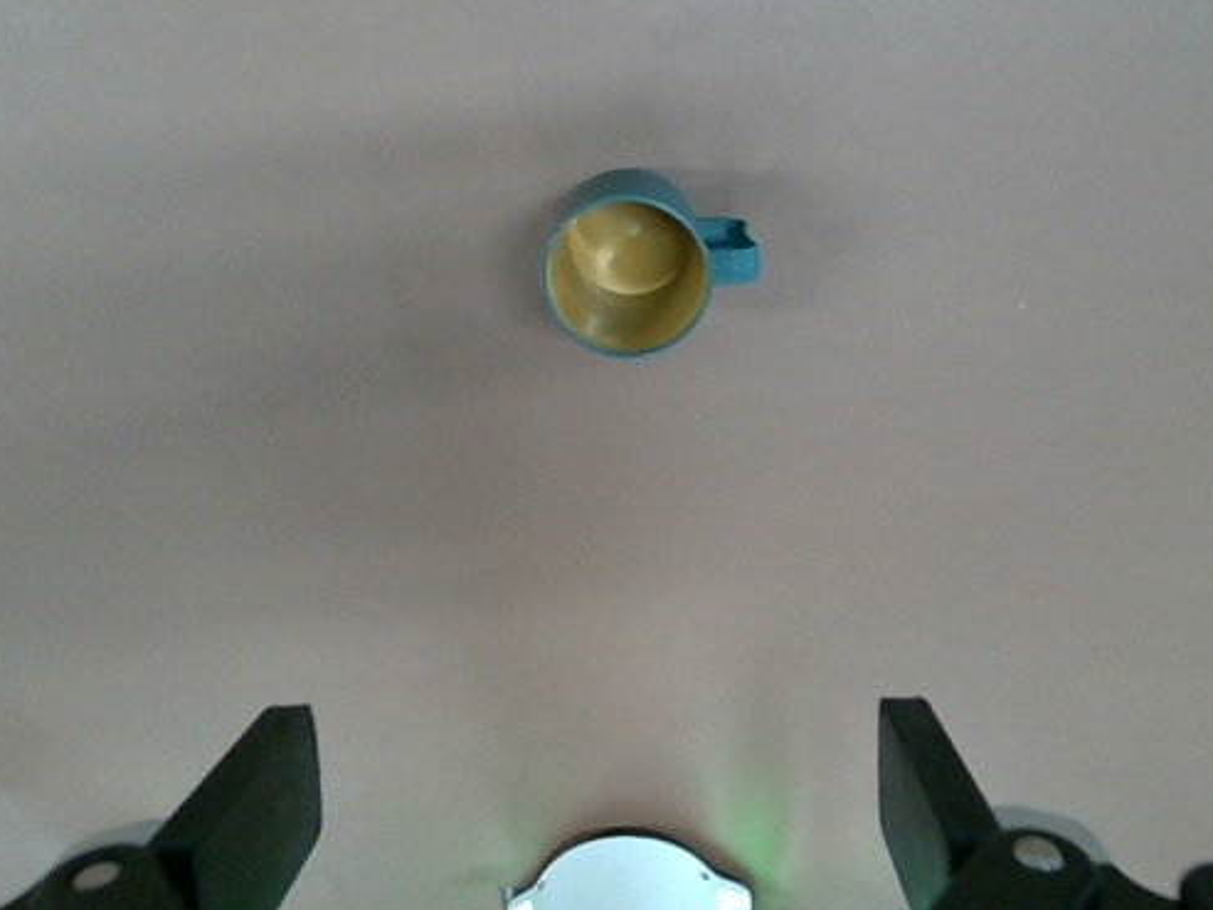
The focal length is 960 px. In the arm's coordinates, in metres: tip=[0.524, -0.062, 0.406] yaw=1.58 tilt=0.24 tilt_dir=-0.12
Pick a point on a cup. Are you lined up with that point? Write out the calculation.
Cup: at (632, 270)
Spot straight below the gripper: (656, 228)
Gap right in the picture: about -0.014 m
Gap up in the picture: about -0.025 m
Picture right, in the arm's axes = (cos(yaw), sin(yaw)) = (cos(1.58), sin(1.58)) = (-0.009, 1.000)
Picture up, in the arm's axes = (-sin(yaw), cos(yaw)) = (-1.000, -0.009)
Move = gap right * picture right + gap up * picture up = -0.014 * (-0.009, 1.000) + (-0.025) * (-1.000, -0.009) = (0.025, -0.014) m
Target = tip + move = (0.524, -0.062) + (0.025, -0.014) = (0.549, -0.076) m
Distance to move = sqrt(0.025^2 + (-0.014)^2) = 0.029 m
Lined up (within 0.02 m)? 0.029 >= 0.02, so no
